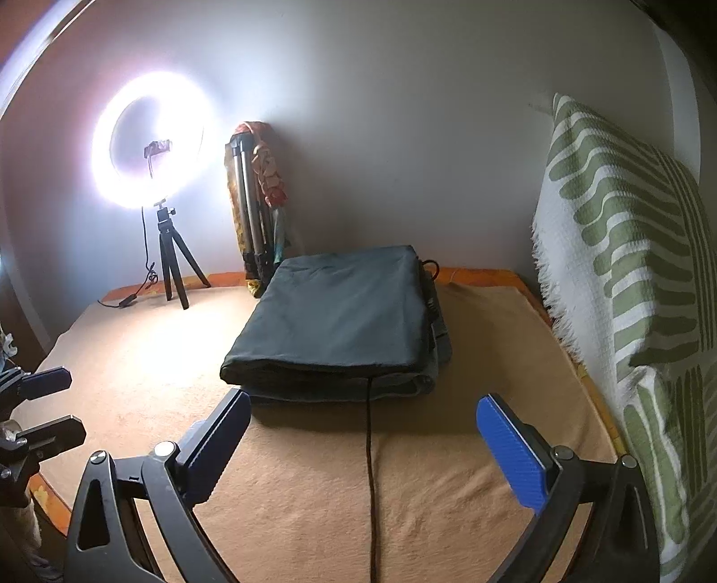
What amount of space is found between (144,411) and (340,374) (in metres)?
0.29

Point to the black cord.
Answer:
(370, 471)

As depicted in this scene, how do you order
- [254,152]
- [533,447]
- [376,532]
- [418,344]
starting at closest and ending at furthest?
[533,447]
[376,532]
[418,344]
[254,152]

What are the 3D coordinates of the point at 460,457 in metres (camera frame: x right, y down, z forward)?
(0.103, 0.152, 0.237)

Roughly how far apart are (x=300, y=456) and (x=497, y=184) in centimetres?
57.4

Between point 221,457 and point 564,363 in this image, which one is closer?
point 221,457

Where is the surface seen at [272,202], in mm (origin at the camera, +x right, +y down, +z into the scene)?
(-161, -198, 475)

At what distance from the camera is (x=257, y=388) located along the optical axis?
0.29 metres

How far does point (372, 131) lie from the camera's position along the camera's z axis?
44.3 cm

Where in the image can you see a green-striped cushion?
[628,251]

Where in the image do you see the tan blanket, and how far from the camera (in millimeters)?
(314, 493), 213 millimeters

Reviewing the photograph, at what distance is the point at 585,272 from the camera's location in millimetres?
317

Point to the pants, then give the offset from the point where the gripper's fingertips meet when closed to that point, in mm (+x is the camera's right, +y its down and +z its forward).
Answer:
(332, 323), offset (-31, -18, 190)

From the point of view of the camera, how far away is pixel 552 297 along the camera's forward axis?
0.38 m

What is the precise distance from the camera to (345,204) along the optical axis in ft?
1.73

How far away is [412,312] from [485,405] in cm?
22.2

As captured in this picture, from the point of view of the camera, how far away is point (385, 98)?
1.315 feet

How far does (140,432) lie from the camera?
0.25 meters

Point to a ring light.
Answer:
[150,148]

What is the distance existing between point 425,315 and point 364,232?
29.9 cm

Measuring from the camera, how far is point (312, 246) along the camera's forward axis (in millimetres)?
582

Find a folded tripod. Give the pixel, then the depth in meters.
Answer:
(253, 211), 0.466 meters
